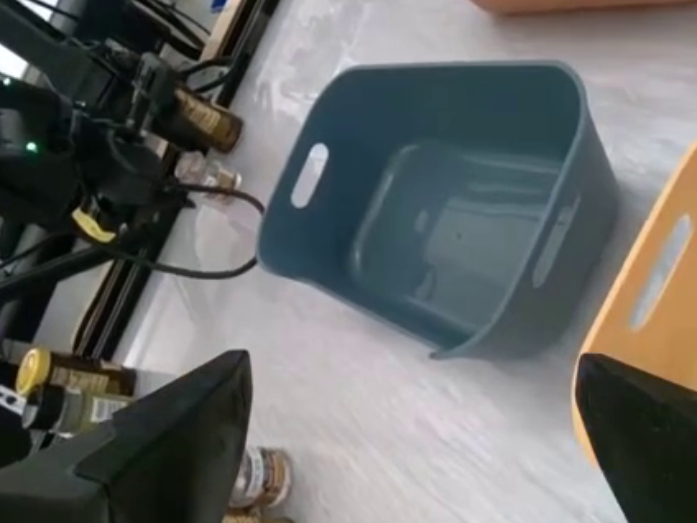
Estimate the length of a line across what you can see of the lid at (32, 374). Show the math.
Real size ~ 4.9 cm
Endpoints: (28, 393), (39, 349)
Size in the image = sqrt((39 - 28)**2 + (393 - 349)**2) = 45 px
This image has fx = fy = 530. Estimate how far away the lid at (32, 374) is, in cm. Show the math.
Depth = focal length * real size / size in the image = 530 * 4.9 / 45 = 57.7 cm
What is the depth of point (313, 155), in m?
0.401
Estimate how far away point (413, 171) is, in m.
0.394
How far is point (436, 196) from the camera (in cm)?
37.1
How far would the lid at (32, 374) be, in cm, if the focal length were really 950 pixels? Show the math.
Depth = focal length * real size / size in the image = 950 * 4.9 / 45 = 103.4 cm
